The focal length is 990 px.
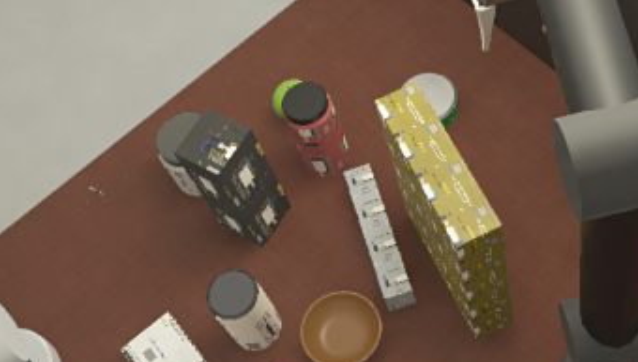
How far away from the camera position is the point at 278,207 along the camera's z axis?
1.348 meters

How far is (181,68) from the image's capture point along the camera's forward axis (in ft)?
9.063

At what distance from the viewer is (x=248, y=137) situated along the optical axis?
3.955 feet

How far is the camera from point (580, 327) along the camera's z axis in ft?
3.198

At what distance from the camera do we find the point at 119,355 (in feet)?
4.354

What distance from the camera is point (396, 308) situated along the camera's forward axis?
1.273 metres

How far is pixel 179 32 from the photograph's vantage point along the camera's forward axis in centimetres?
282.6

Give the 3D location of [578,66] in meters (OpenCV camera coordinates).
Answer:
(0.198, -0.087, 0.757)

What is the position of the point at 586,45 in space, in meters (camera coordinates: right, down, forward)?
(0.205, -0.103, 0.761)

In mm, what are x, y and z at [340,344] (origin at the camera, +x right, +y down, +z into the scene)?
(28, 210, 1263)

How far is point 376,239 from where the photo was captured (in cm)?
128.1

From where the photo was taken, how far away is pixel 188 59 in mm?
2773
